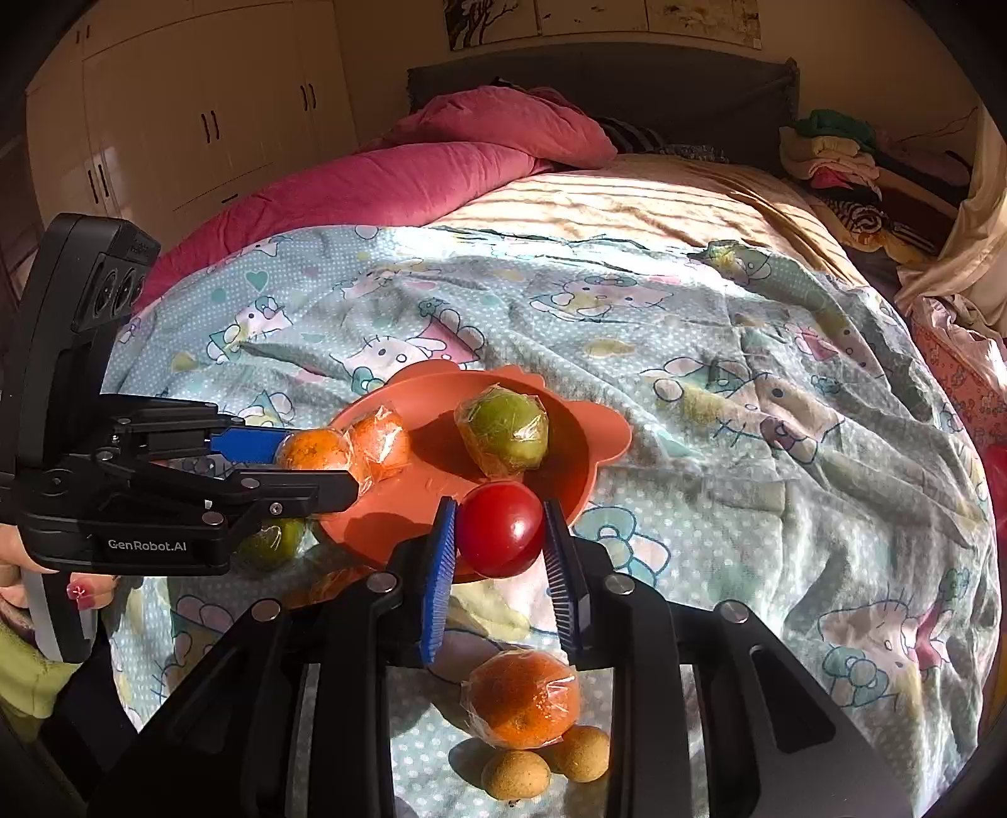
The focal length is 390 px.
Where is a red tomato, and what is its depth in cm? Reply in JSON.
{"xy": [501, 529], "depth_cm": 10.5}
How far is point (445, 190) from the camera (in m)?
0.59
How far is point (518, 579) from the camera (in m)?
0.15
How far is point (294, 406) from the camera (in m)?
0.26
